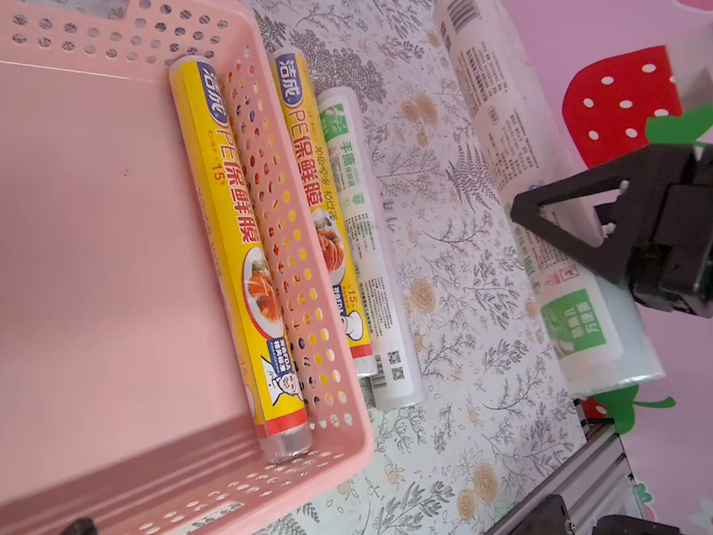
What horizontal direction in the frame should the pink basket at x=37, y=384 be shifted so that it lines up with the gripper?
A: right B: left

A

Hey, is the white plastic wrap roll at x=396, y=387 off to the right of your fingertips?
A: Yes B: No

A

